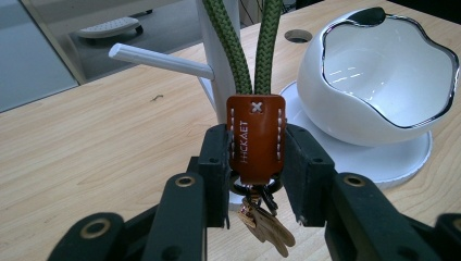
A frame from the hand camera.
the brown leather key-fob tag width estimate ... 2.0 centimetres
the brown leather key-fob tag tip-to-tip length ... 3.5 centimetres
